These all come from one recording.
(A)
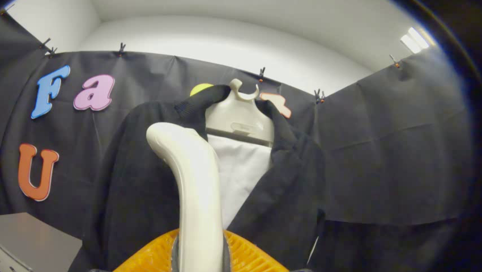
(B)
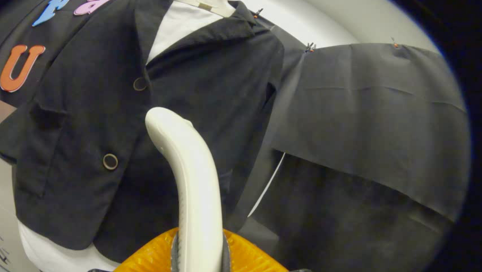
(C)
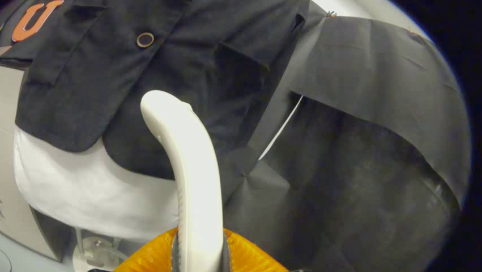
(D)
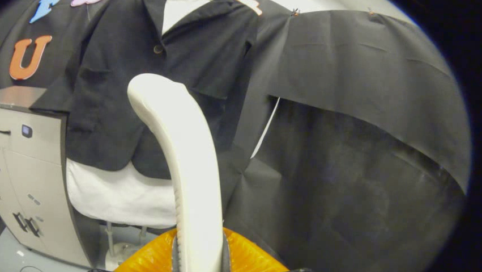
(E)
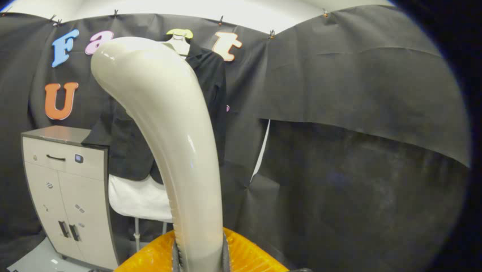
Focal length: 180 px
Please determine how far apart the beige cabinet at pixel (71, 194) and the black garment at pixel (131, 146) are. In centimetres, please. 41.5 cm
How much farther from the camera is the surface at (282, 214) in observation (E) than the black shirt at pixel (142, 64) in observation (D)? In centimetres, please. 65.2 cm
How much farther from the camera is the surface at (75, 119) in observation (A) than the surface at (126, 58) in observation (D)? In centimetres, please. 24.7 cm
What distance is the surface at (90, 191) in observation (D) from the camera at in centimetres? 28.5 cm
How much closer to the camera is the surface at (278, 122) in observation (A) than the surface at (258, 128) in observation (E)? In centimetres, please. 89.7 cm
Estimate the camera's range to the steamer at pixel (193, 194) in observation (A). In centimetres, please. 10.9 cm
